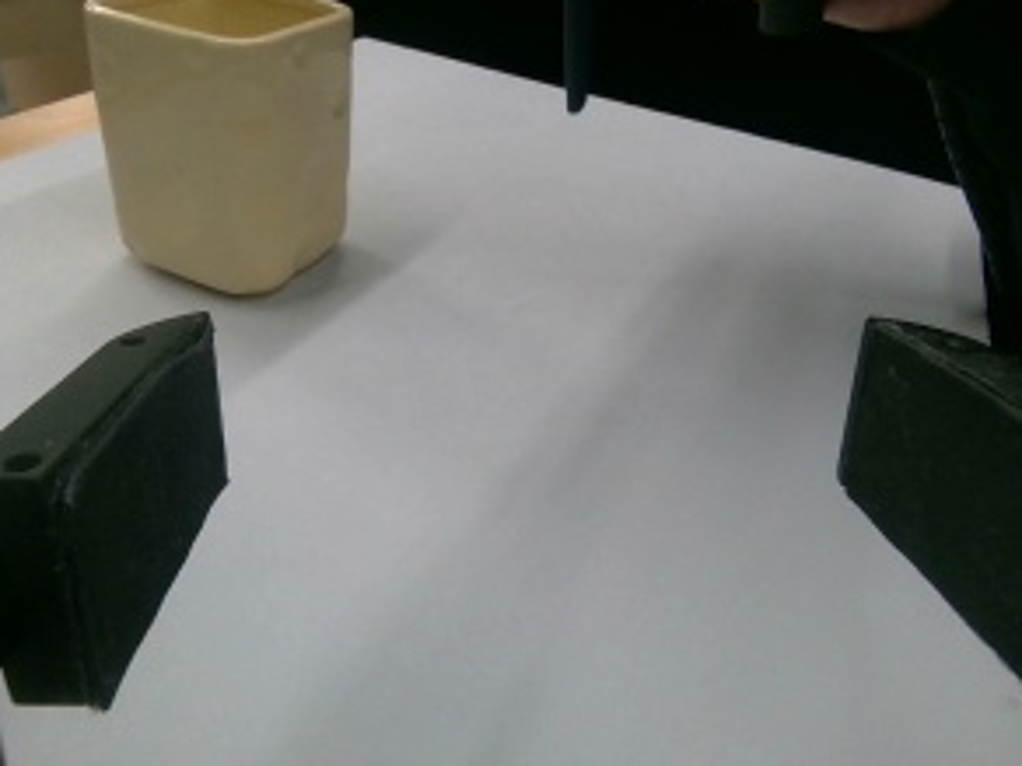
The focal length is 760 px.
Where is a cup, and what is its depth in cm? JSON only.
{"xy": [222, 50], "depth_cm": 26.2}
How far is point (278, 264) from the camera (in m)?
0.322
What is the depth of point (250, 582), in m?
0.220
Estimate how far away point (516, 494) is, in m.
0.257
